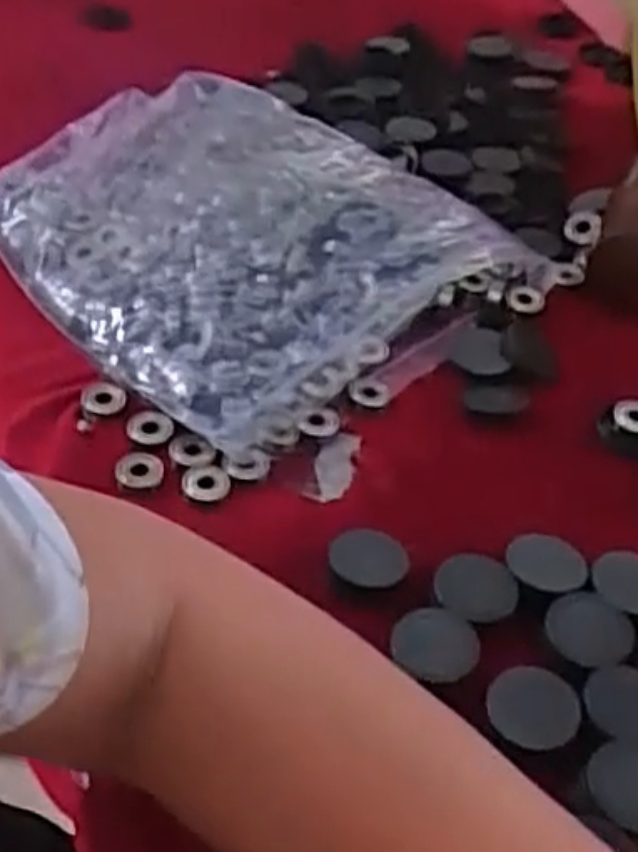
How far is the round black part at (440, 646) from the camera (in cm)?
41.6
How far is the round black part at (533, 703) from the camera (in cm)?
39.3
